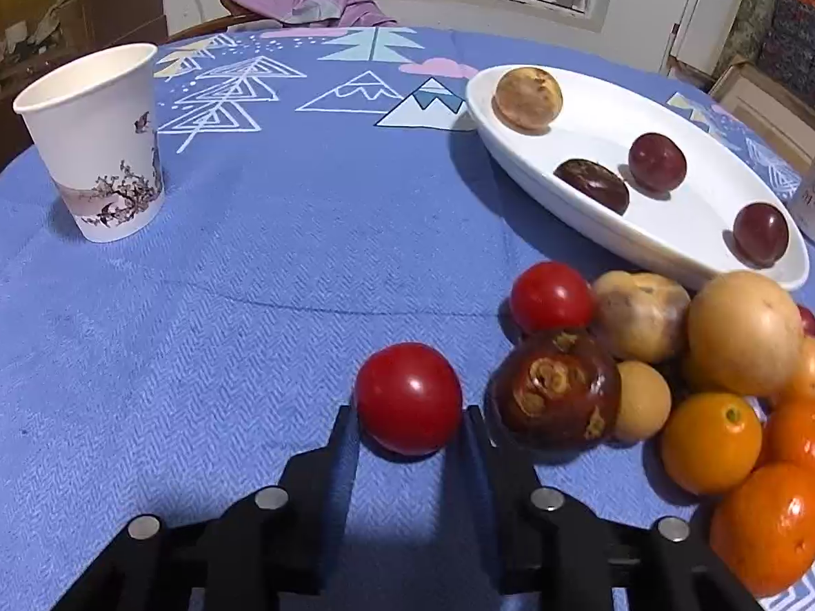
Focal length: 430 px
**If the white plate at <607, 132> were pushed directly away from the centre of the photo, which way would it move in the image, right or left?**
right

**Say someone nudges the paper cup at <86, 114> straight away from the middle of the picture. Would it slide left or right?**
left

